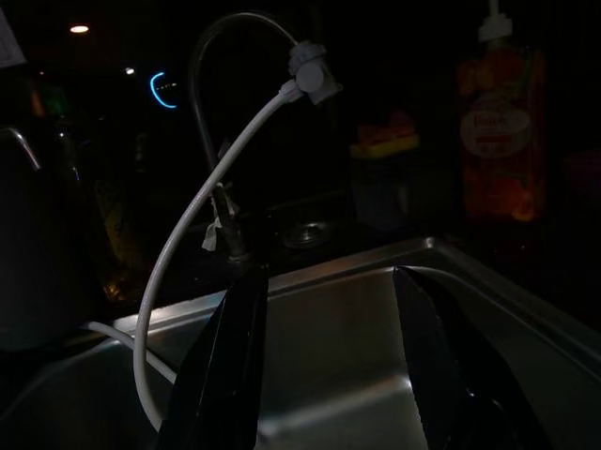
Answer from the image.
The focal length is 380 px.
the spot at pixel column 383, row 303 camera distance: 0.47 m
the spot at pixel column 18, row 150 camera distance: 0.37 m
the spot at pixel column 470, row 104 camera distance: 0.42 m
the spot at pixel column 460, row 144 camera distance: 0.45 m
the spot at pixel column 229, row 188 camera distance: 0.48 m
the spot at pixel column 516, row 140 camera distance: 0.41 m
